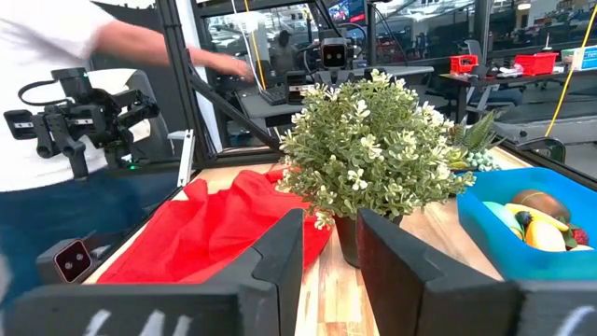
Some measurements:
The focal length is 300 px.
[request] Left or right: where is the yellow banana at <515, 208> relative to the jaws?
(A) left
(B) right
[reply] (B)
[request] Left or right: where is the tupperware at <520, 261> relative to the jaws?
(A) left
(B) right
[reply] (B)
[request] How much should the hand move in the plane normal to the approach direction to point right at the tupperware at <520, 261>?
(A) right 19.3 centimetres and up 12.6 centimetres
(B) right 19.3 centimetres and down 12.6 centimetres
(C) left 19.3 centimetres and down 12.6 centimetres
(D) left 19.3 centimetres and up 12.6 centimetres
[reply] (B)
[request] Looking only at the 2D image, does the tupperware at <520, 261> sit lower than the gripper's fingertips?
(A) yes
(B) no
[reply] (A)
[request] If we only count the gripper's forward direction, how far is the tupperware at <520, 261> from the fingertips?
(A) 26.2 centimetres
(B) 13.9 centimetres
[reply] (B)
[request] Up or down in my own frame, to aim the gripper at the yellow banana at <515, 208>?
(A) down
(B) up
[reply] (A)
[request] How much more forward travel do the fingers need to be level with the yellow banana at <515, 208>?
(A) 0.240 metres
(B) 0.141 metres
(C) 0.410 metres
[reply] (A)
